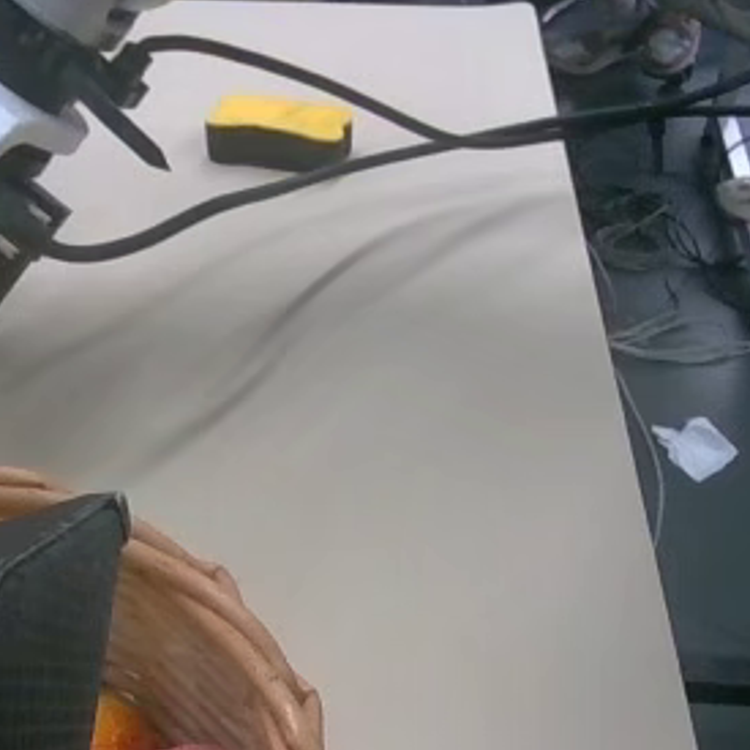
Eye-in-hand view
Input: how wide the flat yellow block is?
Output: Just about 3.4 cm.
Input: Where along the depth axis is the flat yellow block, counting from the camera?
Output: About 49.6 cm.
